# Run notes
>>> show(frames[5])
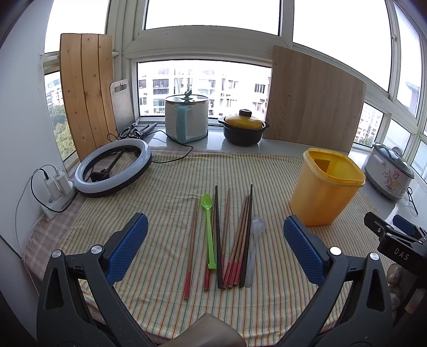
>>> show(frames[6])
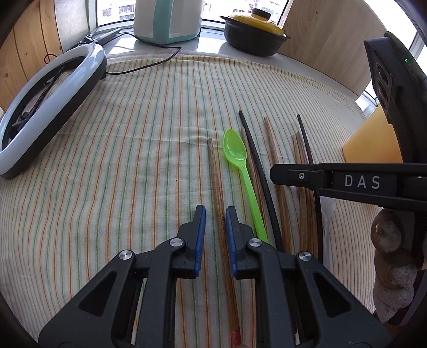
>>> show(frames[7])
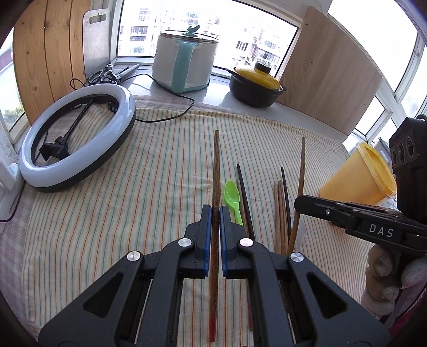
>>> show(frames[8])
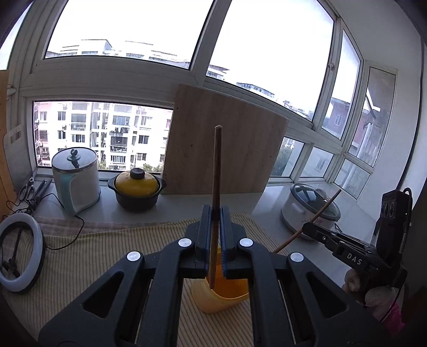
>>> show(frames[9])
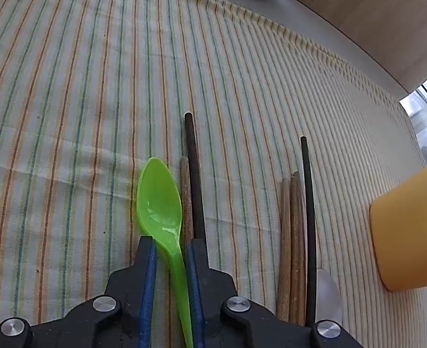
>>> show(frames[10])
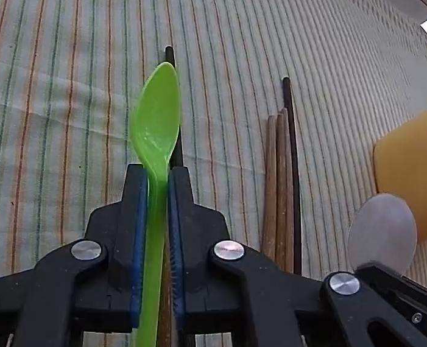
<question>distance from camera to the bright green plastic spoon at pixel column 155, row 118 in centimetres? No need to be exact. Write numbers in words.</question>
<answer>thirteen centimetres</answer>
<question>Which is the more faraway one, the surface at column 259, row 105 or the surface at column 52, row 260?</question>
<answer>the surface at column 259, row 105</answer>
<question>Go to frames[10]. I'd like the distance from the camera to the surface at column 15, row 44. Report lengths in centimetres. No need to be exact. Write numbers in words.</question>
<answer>fourteen centimetres</answer>
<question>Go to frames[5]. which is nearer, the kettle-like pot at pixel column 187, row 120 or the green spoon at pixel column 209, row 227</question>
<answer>the green spoon</answer>
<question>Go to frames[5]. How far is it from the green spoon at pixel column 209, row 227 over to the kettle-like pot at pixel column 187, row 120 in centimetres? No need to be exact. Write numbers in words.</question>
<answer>thirty-seven centimetres</answer>
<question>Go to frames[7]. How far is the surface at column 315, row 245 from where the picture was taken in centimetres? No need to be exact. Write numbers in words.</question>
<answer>twenty-one centimetres</answer>
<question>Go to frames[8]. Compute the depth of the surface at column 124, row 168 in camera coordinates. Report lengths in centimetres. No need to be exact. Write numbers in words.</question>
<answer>sixty-two centimetres</answer>
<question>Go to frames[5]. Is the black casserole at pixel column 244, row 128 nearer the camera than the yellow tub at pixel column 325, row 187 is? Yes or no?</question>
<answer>no</answer>
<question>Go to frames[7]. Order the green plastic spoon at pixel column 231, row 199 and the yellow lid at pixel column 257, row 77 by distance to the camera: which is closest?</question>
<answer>the green plastic spoon</answer>
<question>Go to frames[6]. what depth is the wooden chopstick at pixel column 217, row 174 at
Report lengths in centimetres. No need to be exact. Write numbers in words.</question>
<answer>fifteen centimetres</answer>
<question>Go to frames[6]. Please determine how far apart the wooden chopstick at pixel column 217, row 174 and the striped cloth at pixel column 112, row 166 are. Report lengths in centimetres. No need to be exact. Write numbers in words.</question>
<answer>ten centimetres</answer>
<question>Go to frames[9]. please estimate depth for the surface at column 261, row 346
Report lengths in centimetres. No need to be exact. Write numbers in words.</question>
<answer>six centimetres</answer>
